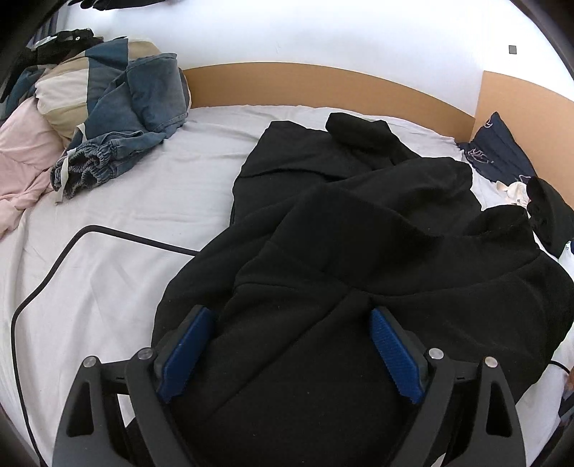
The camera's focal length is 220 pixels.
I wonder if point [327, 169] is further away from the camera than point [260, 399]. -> Yes.
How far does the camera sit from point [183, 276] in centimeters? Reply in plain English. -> Maybe 12.2 cm.
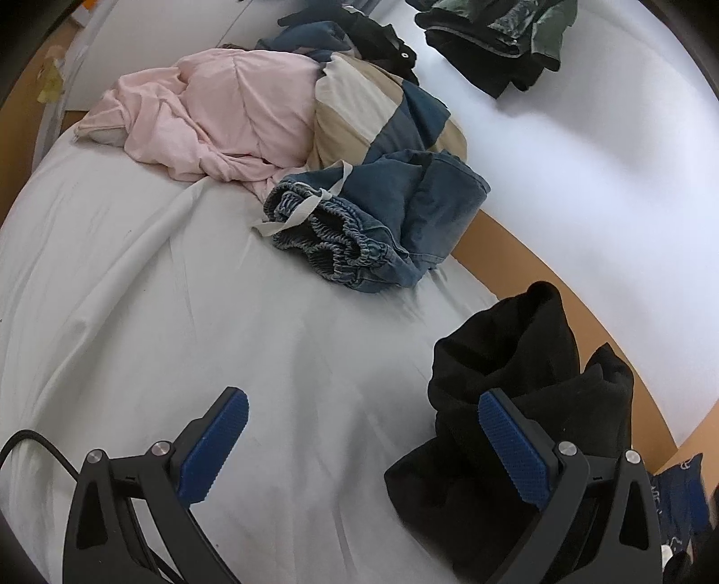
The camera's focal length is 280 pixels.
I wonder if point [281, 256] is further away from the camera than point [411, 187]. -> No.
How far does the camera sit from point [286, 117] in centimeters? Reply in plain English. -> Maybe 39.4 cm.
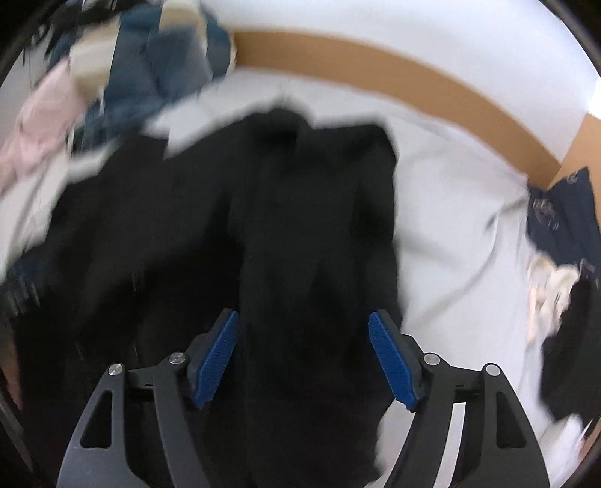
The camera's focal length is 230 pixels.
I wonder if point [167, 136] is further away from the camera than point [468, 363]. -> Yes.
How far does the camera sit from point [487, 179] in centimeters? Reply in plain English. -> Maybe 48.1 cm.
